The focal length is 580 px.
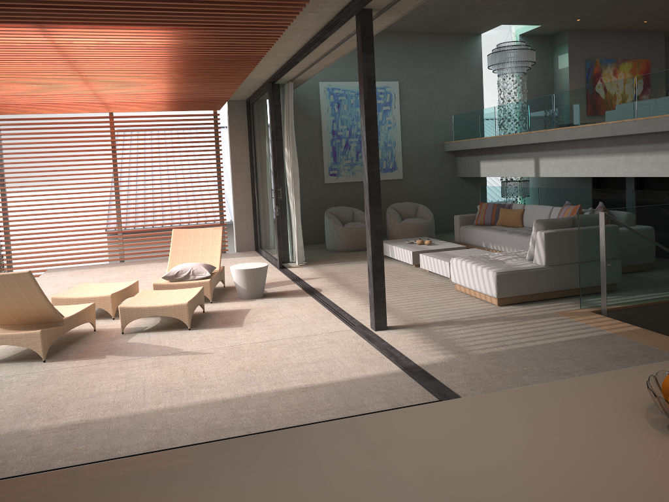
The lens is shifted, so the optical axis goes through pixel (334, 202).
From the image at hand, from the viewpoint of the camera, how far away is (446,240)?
11411mm

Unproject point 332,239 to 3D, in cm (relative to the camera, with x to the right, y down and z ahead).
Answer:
(-3, 68, 1059)

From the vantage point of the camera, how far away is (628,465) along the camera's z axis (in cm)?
117

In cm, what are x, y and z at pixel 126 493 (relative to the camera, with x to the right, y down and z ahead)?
(-42, 58, 116)

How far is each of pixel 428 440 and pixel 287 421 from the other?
2.45 metres

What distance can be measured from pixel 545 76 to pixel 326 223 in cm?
642

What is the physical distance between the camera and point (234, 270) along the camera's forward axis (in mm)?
7029

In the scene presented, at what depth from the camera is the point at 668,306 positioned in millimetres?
5953

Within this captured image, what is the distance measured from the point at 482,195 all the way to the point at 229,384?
9439mm

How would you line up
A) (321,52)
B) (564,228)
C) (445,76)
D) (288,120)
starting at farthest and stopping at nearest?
(445,76) > (288,120) > (321,52) > (564,228)

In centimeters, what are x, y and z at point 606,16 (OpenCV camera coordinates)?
(550, -375, 1166)

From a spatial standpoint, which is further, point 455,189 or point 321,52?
point 455,189

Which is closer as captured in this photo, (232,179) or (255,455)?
(255,455)

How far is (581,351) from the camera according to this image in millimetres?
4510

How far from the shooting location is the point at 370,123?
5.26 metres

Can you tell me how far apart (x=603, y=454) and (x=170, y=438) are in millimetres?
2840

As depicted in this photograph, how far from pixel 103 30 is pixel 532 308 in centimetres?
479

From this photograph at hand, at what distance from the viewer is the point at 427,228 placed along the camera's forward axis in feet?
35.4

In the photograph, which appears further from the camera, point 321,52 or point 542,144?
point 542,144

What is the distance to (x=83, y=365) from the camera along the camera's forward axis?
4868 millimetres

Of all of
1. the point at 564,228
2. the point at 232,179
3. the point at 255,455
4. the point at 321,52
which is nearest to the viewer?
the point at 255,455

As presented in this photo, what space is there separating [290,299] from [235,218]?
4.64 meters

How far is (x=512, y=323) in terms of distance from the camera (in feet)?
17.6
